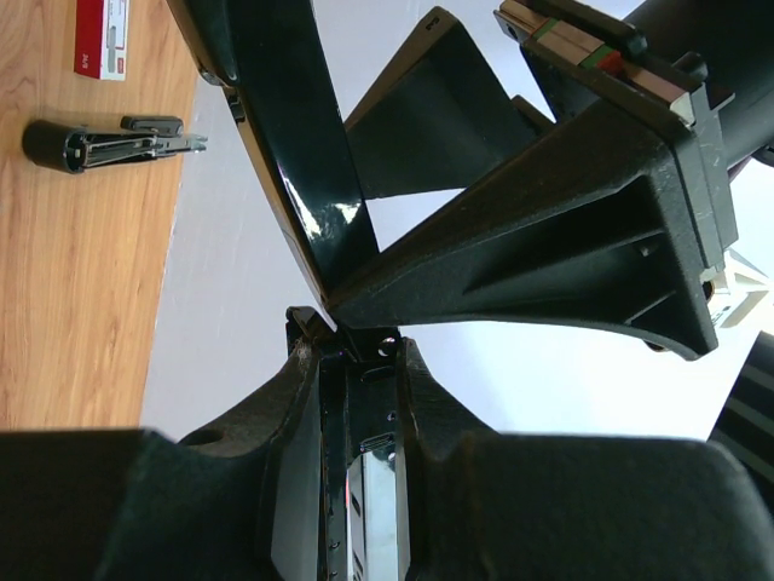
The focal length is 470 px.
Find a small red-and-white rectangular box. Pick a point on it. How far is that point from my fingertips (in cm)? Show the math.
Where the fingertips would meet: at (362, 349), depth ≈ 14.9 cm
Small red-and-white rectangular box: at (100, 18), depth ≈ 29.0 cm
Forward = object depth - fingertip depth = 29.0 - 14.9 = 14.1 cm
Right of the fingertips ≈ -16.9 cm
Down from the fingertips ≈ -18.7 cm
Straight-line distance = √(forward² + right² + down²) = √(14.1² + (-16.9)² + (-18.7)²) = 28.9 cm
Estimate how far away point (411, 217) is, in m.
0.635
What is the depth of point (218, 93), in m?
0.572
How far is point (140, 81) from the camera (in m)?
0.405
